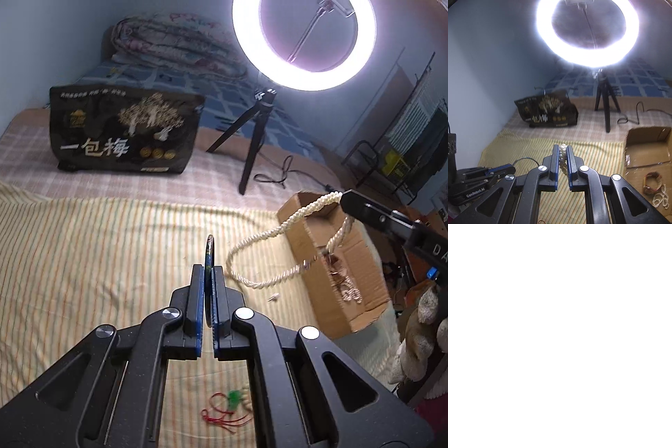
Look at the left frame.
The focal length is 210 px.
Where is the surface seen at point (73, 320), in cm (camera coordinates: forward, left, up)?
(17.2, 16.2, -10.9)

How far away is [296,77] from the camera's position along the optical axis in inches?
10.85

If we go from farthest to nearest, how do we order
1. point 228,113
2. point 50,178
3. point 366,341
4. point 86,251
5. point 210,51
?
point 210,51 → point 228,113 → point 366,341 → point 50,178 → point 86,251

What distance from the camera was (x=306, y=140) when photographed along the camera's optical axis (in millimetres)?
836

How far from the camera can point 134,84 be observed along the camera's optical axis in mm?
588

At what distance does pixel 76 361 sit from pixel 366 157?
223.4 centimetres

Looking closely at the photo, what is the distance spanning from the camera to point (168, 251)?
27.5 centimetres

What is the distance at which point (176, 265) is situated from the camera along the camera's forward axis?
0.27 meters

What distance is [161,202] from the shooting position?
0.31 m

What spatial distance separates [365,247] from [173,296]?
431 millimetres

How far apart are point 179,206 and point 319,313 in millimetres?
279

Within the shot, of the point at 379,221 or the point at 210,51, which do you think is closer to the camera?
the point at 379,221

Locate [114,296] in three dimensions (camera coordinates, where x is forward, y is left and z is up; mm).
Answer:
(211, 124, -84)

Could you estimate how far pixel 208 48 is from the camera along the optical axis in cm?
74.9

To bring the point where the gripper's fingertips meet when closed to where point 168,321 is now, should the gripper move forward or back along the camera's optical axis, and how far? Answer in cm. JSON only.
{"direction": "back", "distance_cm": 5.7}

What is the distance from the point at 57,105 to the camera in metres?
0.19

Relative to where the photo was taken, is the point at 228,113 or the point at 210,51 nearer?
the point at 228,113

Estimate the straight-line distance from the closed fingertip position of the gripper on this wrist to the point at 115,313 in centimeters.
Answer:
14.6

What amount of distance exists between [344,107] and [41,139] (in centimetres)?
223.8

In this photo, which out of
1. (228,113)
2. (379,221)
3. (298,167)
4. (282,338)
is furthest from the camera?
(228,113)

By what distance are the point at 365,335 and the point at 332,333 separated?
0.15 meters

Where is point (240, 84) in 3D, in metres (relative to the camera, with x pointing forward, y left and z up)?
(1.029, -0.110, 0.791)

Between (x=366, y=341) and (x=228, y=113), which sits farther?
(x=228, y=113)

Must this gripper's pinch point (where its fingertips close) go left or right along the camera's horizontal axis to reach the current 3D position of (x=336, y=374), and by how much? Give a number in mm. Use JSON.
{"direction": "right", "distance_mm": 53}

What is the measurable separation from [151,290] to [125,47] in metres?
1.03

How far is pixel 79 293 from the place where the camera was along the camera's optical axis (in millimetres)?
192

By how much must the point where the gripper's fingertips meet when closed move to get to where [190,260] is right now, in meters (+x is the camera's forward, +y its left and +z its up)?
(0.150, 0.033, -0.018)
